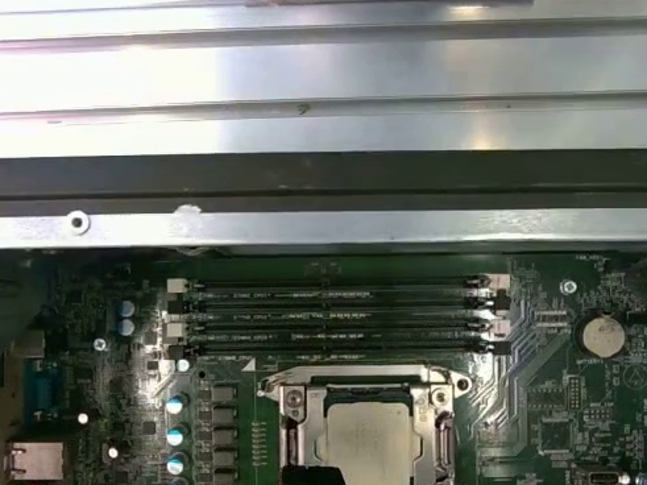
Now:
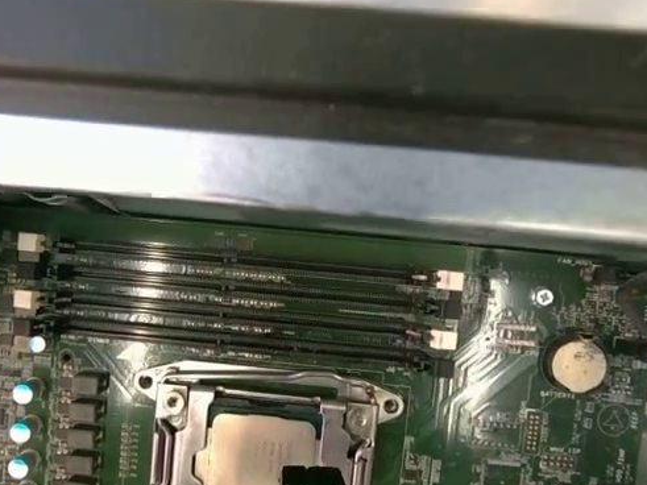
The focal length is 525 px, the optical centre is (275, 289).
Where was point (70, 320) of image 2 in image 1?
[206, 344]
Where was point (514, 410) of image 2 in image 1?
[558, 377]
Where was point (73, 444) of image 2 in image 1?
[216, 442]
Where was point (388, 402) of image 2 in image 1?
[459, 381]
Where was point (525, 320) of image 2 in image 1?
[557, 307]
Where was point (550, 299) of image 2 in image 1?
[574, 288]
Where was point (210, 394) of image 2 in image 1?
[322, 391]
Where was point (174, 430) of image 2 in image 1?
[296, 422]
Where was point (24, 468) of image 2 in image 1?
[180, 465]
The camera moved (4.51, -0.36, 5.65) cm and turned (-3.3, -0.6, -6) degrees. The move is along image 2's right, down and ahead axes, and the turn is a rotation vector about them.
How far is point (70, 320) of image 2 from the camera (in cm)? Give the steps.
In image 1: (206, 344)
Lens distortion: small
Without the rotation = (206, 344) rotated by (3.3, 0.6, 6) degrees = (208, 306)
Shift in x = 208 - 70 = 138 px
Pixels from centre = 208 - 275 = -67 px
Depth = (focal length * move right - pixels from centre * move ahead) / shift = (525 * 4.51 - (-67) * 5.65) / 138 = (2367.75 - (-378.55)) / 138 = 2746.3 / 138 = 19.9 cm
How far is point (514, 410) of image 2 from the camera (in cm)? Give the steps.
In image 1: (558, 377)
Lens distortion: small
Without the rotation = (558, 377) rotated by (3.3, 0.6, 6) degrees = (553, 376)
Shift in x = 553 - 514 = 39 px
Pixels from centre = 553 - 275 = 278 px
Depth = (focal length * move right - pixels from centre * move ahead) / shift = (525 * 4.51 - 278 * 5.65) / 39 = (2367.75 - 1570.7) / 39 = 797.05 / 39 = 20.4 cm
